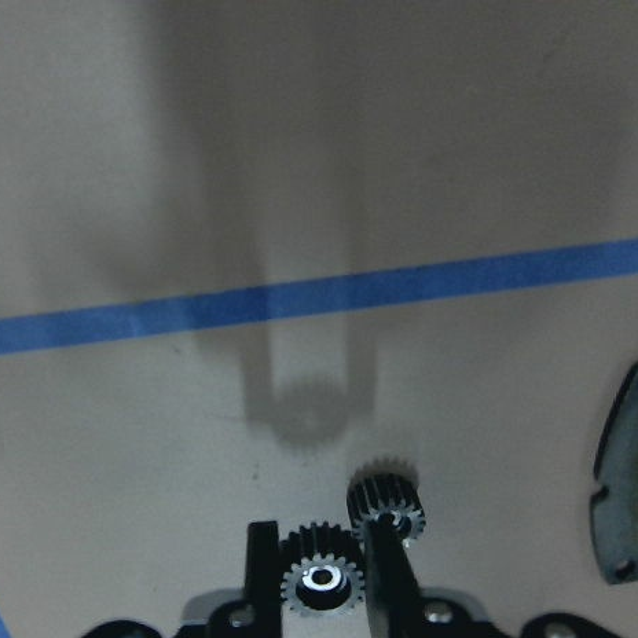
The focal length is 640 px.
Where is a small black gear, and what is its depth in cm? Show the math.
Pixel: (325, 563)
Edges: (285, 569), (362, 569)
Size in pixels = 362 - 285 = 77 px
Physical size ≈ 1.6 cm
Depth = focal length · physical size / size in pixels = 640 · 1.6 / 77 = 13.3 cm
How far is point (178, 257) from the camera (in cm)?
15.1
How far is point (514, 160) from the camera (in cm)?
14.5
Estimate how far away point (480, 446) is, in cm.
18.6
